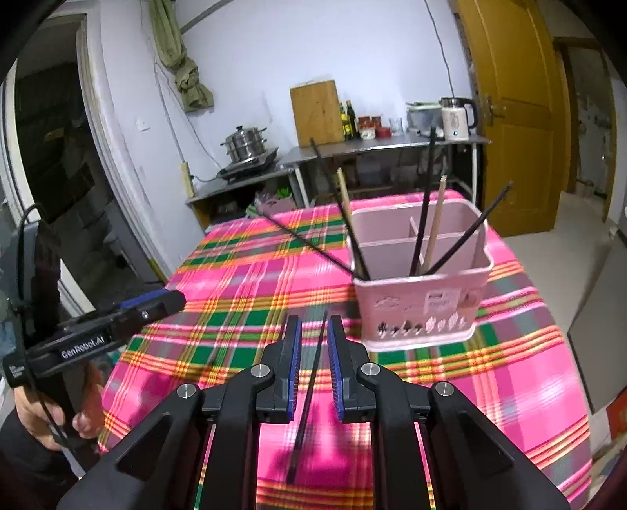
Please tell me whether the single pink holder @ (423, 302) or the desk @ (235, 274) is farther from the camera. The desk.
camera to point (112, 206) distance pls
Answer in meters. 1.42 meters.
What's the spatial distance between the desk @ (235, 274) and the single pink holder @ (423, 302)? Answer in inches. 15 inches.
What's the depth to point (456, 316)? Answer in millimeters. 233 millimeters.
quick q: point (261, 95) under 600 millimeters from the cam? No.
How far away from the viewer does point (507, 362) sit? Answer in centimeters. 20 centimeters.
